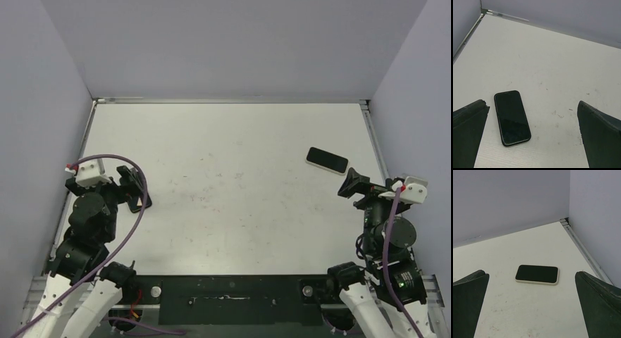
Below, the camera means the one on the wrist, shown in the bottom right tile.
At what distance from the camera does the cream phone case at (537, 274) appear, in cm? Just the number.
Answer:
53.5
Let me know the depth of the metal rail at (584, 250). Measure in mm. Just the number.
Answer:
613
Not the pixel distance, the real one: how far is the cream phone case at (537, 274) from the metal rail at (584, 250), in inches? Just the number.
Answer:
8.7
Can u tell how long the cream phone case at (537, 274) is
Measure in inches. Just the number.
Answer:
5.8
